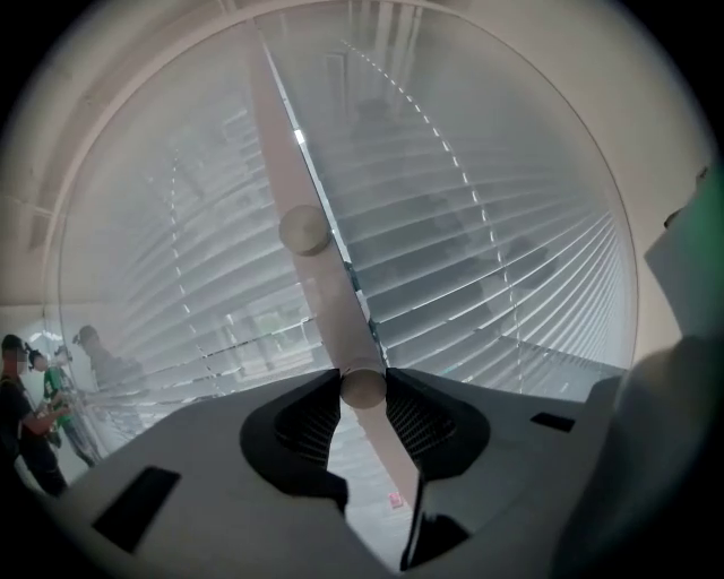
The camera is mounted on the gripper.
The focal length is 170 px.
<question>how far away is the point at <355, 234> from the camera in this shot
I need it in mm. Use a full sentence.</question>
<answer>From the viewpoint of this photo, the point at <355, 234> is 134 millimetres away.</answer>
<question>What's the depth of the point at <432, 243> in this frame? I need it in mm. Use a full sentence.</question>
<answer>The camera sees the point at <432, 243> at a depth of 140 millimetres.</answer>
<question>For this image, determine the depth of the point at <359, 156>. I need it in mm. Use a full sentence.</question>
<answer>From the lens, the point at <359, 156> is about 130 millimetres away.</answer>
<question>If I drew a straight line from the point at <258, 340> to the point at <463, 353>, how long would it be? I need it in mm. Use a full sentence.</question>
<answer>A straight line from the point at <258, 340> to the point at <463, 353> would be 191 millimetres long.</answer>
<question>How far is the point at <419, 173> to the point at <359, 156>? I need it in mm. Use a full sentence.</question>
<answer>As the crow flies, the point at <419, 173> to the point at <359, 156> is 57 millimetres.</answer>
